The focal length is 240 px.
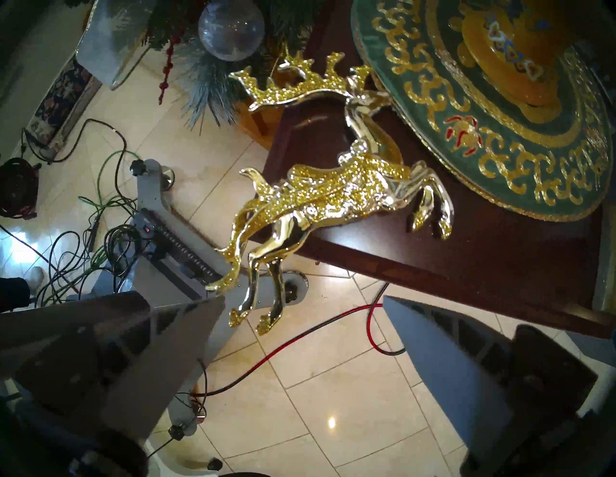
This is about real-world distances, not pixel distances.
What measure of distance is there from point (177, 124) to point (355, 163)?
40.85 inches

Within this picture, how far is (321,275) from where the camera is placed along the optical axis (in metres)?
0.811

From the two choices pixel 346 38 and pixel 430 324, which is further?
pixel 346 38

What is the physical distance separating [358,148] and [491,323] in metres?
0.978

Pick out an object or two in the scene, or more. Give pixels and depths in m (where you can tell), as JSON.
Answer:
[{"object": "tiled floor", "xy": [334, 400], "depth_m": 0.778}, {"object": "red cable", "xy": [299, 336]}, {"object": "dark wooden table", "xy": [500, 266], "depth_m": 0.122}, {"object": "green-and-gold plate", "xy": [533, 160]}]

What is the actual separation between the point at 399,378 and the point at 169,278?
0.851 meters

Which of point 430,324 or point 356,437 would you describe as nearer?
point 430,324

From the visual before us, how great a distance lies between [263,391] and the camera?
0.801 meters

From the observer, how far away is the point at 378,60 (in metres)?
0.127

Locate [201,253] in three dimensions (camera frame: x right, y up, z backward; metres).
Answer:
(-0.333, -0.057, -0.748)

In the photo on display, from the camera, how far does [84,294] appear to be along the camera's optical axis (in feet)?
2.583

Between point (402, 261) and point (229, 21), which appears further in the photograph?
point (229, 21)

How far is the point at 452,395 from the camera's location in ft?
0.207

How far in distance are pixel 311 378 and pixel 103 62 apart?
942 mm

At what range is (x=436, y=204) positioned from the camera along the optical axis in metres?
0.122

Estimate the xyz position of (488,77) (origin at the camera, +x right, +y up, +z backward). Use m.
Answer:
(0.121, 0.104, -0.124)

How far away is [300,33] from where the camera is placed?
240 mm

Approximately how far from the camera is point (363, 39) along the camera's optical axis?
130 mm
